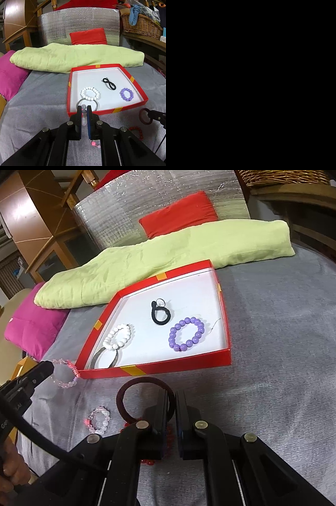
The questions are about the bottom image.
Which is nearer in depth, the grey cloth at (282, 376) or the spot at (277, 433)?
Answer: the spot at (277, 433)
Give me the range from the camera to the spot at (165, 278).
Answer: approx. 0.379 meters
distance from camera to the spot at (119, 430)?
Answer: approx. 0.166 meters
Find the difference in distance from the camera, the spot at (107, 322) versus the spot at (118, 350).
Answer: approx. 0.096 meters
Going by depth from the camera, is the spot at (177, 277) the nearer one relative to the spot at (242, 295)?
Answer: no
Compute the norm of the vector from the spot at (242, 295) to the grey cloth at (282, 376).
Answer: approx. 0.164 meters
